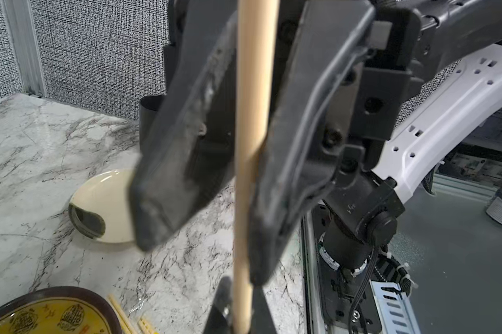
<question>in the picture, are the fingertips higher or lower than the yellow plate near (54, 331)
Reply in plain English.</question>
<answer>In the picture, the fingertips appear higher than the yellow plate near (54, 331).</answer>
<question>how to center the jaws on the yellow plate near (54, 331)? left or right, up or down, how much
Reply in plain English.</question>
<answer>You point straight at the yellow plate near (54, 331) after moving 18 centimeters to the left and 19 centimeters down.</answer>
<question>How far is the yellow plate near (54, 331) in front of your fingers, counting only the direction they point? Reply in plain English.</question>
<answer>Moving straight along its axis, the tool tip reaches the level of the yellow plate near (54, 331) after 9 centimeters.</answer>
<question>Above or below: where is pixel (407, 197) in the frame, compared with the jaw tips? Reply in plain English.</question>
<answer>Pixel (407, 197) appears above the jaw tips in the frame.</answer>
